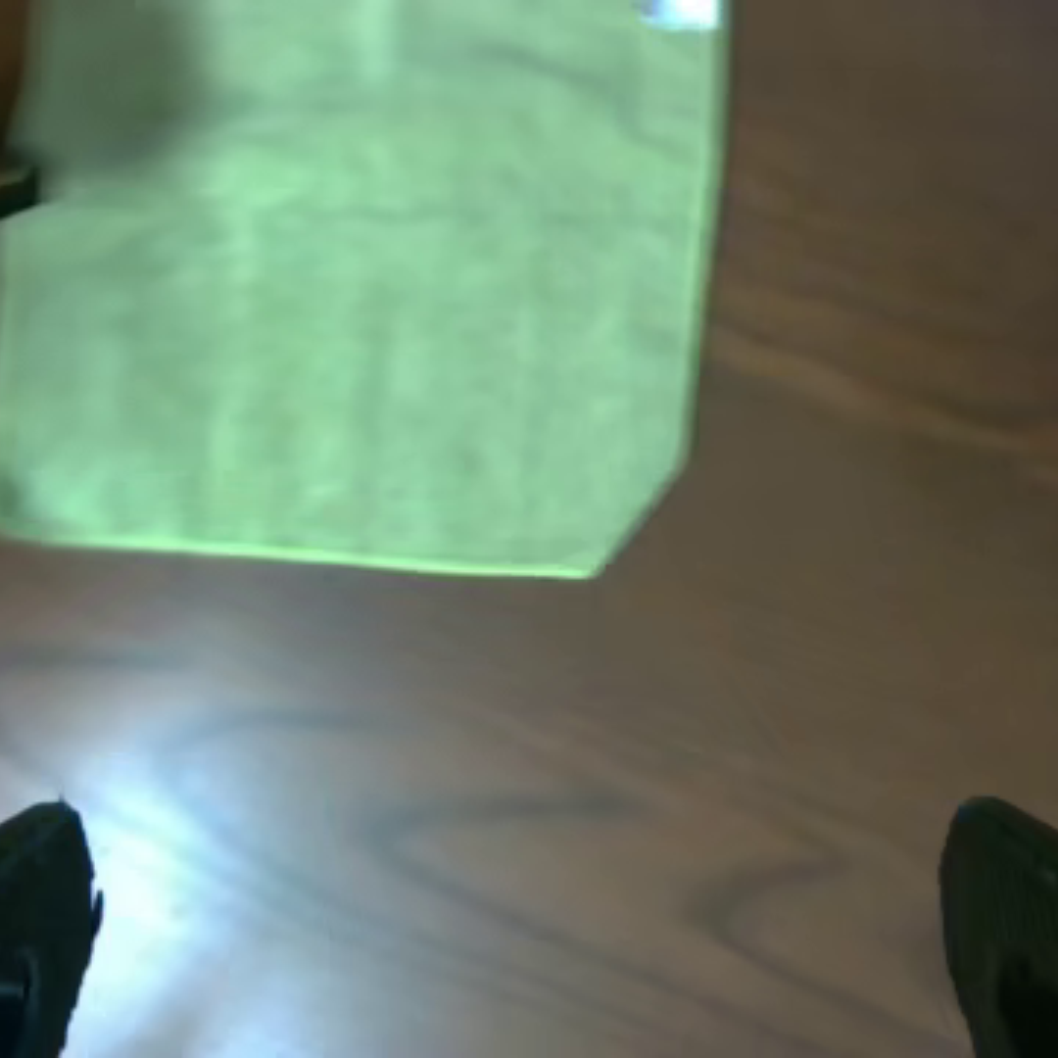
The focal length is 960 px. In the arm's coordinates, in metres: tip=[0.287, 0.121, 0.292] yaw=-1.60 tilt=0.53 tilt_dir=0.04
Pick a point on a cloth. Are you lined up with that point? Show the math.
Cloth: pixel (351, 274)
Where the gripper would land: (533, 683)
Gap right in the picture: about -0.081 m
Gap up in the picture: about 0.176 m
Picture right, in the arm's axes = (cos(yaw), sin(yaw)) = (cos(-1.60), sin(-1.60)) = (-0.029, -1.000)
Picture up, in the arm's axes = (-sin(yaw), cos(yaw)) = (1.000, -0.029)
Move = gap right * picture right + gap up * picture up = -0.081 * (-0.029, -1.000) + 0.176 * (1.000, -0.029) = (0.178, 0.076) m
Target = tip + move = (0.287, 0.121) + (0.178, 0.076) = (0.465, 0.197) m
Length of the move = sqrt(0.178^2 + 0.076^2) = 0.194 m
Lined up (within 0.02 m)? 0.194 >= 0.02, so no
